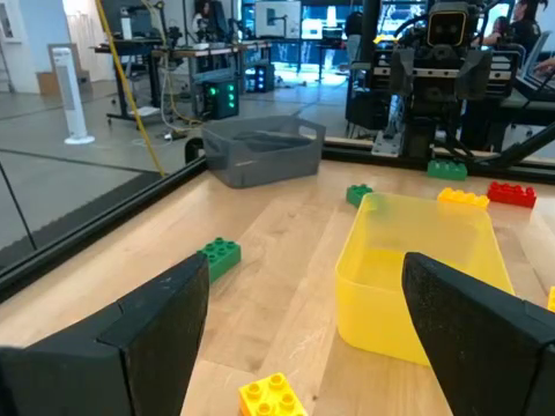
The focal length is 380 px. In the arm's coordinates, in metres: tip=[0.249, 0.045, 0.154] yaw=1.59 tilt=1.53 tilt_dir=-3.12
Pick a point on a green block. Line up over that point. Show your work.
Green block: pixel (222, 252)
Spot straight below the gripper: below the picture
Error right in the picture ≈ -0.063 m
Error up in the picture ≈ 0.250 m
Picture right, in the arm's axes = (cos(yaw), sin(yaw)) = (cos(1.59), sin(1.59)) = (-0.019, 1.000)
Picture up, in the arm's axes = (-sin(yaw), cos(yaw)) = (-1.000, -0.019)
Move = error right · picture right + error up · picture up = -0.063 · (-0.019, 1.000) + 0.250 · (-1.000, -0.019) = (-0.249, -0.068) m
Target = tip + move = (0.249, 0.045) + (-0.249, -0.068) = (0.000, -0.023) m
Length of the move = √((-0.249)² + (-0.068)²) = 0.258 m
Lined up to begin with (within 0.02 m)? 0.258 ≥ 0.02, so no
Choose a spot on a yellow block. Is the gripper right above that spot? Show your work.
Yellow block: pixel (268, 399)
Spot straight below the gripper: below the picture
Error right in the picture ≈ -0.013 m
Error up in the picture ≈ 0.074 m
Picture right, in the arm's axes = (cos(yaw), sin(yaw)) = (cos(1.59), sin(1.59)) = (-0.019, 1.000)
Picture up, in the arm's axes = (-sin(yaw), cos(yaw)) = (-1.000, -0.019)
Move = error right · picture right + error up · picture up = -0.013 · (-0.019, 1.000) + 0.074 · (-1.000, -0.019) = (-0.074, -0.014) m
Target = tip + move = (0.249, 0.045) + (-0.074, -0.014) = (0.175, 0.031) m
Length of the move = √((-0.074)² + (-0.014)²) = 0.075 m
Lined up (within 0.02 m)? 0.075 ≥ 0.02, so no
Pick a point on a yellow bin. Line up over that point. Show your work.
Yellow bin: pixel (405, 224)
Spot straight below the gripper: below the picture
Error right in the picture ≈ 0.135 m
Error up in the picture ≈ 0.284 m
Picture right, in the arm's axes = (cos(yaw), sin(yaw)) = (cos(1.59), sin(1.59)) = (-0.019, 1.000)
Picture up, in the arm's axes = (-sin(yaw), cos(yaw)) = (-1.000, -0.019)
Move = error right · picture right + error up · picture up = 0.135 · (-0.019, 1.000) + 0.284 · (-1.000, -0.019) = (-0.287, 0.130) m
Target = tip + move = (0.249, 0.045) + (-0.287, 0.130) = (-0.038, 0.175) m
Length of the move = √((-0.287)² + 0.130²) = 0.315 m
Lined up to begin with (within 0.02 m)? 0.315 ≥ 0.02, so no
